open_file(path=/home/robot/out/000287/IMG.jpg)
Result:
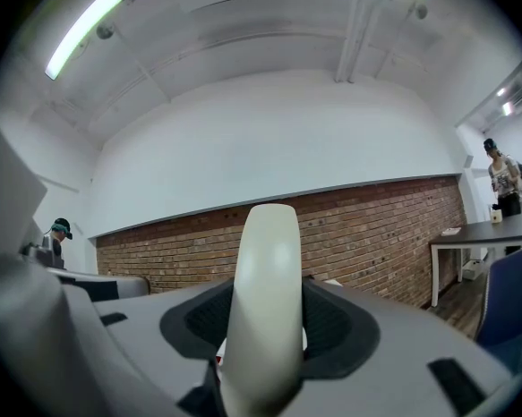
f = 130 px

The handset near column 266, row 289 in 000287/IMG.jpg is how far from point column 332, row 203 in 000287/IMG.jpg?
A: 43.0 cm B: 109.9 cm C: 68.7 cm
B
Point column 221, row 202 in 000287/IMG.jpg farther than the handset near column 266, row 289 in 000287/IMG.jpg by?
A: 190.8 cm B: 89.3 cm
B
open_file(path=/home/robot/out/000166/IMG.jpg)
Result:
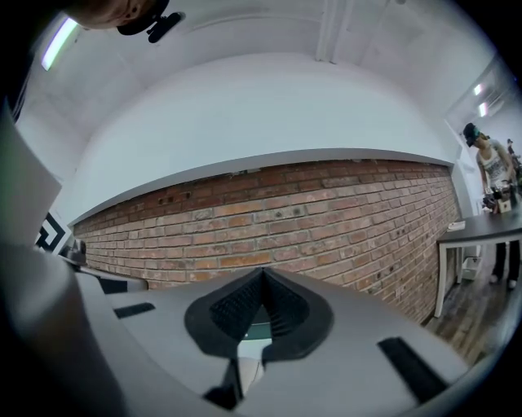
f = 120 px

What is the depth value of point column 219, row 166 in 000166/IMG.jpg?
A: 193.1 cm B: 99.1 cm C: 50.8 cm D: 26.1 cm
C
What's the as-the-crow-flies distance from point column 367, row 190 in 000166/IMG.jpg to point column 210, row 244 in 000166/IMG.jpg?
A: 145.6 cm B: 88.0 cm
B
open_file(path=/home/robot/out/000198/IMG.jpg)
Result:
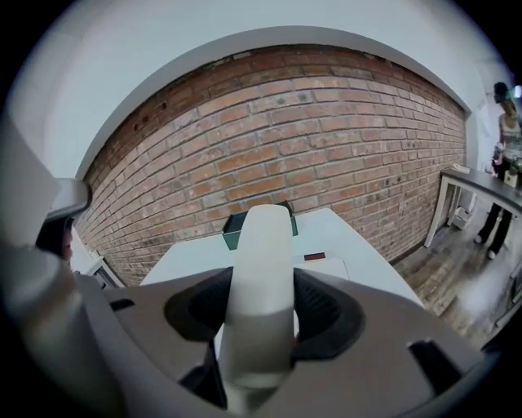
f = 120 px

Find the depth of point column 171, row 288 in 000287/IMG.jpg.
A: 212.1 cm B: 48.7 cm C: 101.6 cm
C
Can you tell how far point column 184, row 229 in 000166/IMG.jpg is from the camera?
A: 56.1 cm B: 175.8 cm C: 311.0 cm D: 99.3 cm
A
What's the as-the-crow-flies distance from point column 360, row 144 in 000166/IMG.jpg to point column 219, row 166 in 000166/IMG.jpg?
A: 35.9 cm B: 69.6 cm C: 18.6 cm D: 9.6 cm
B
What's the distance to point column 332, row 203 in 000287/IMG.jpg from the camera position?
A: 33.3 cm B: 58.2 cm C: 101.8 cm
C
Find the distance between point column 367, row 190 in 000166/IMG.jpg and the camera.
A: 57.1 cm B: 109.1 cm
A
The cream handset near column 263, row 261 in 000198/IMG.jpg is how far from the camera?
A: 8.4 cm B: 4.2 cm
A
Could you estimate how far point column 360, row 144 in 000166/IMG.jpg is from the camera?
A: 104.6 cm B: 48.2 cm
B
